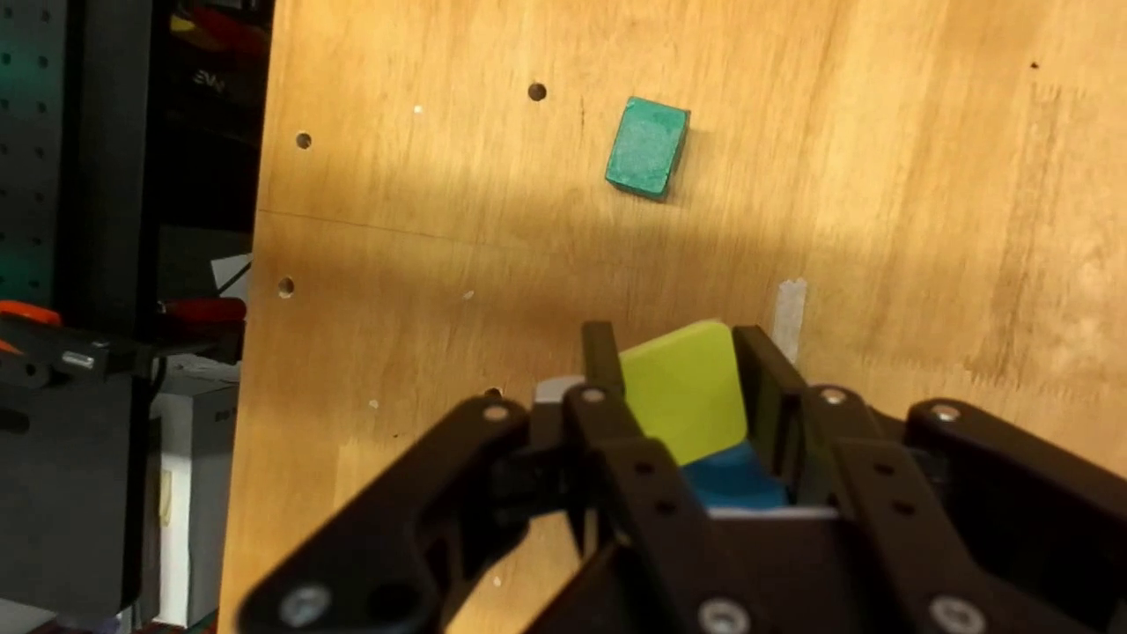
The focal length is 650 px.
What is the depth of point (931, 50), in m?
0.293
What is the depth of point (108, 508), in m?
0.399
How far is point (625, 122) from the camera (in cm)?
28.1
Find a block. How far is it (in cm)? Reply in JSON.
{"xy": [655, 124], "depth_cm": 27.8}
